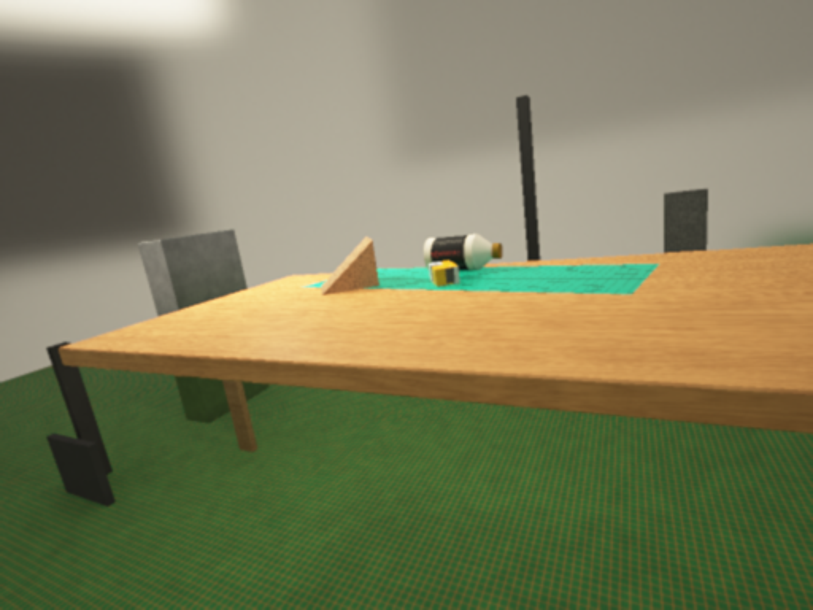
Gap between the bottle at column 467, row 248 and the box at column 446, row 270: 22 millimeters
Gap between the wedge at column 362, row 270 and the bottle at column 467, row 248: 99 millimeters
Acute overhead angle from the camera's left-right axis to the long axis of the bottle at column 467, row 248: 29 degrees
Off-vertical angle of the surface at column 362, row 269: 1 degree
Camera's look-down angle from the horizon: 13 degrees
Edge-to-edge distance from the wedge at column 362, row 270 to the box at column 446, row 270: 97 millimeters
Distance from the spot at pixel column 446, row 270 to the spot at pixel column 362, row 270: 169 millimeters
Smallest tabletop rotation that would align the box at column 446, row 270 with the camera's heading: 3 degrees
